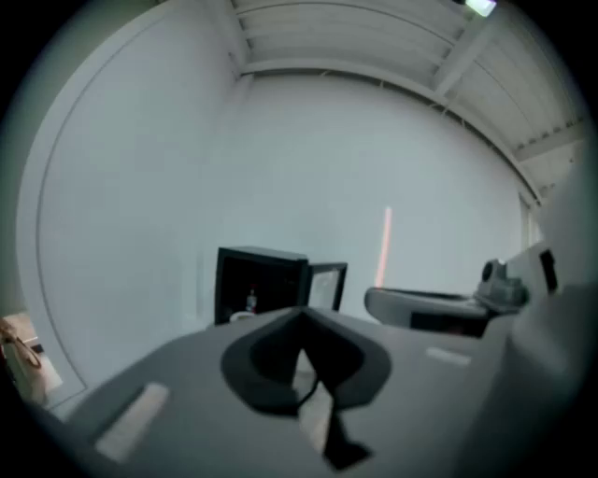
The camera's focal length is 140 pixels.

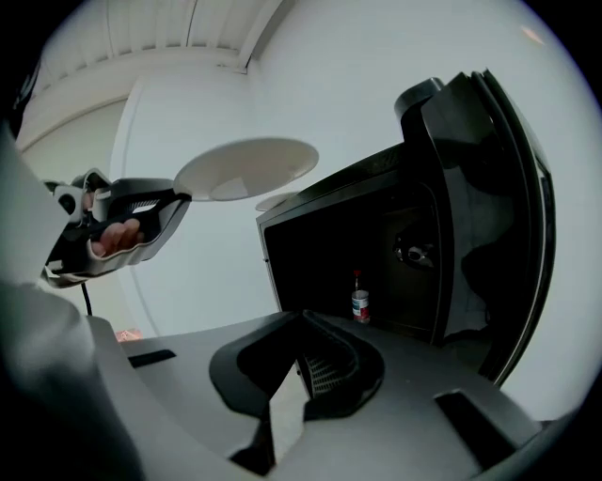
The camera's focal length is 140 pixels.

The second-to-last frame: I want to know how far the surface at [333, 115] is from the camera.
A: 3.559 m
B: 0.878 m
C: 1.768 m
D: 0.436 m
B
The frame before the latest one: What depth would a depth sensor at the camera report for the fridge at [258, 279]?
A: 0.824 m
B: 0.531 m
A
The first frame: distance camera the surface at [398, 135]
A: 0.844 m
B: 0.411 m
A
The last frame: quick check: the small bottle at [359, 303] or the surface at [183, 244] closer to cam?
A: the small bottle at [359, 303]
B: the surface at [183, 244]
A
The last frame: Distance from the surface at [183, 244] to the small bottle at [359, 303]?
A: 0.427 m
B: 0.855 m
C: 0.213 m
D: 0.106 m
B
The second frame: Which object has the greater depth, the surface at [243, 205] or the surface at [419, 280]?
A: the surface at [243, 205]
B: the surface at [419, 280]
A
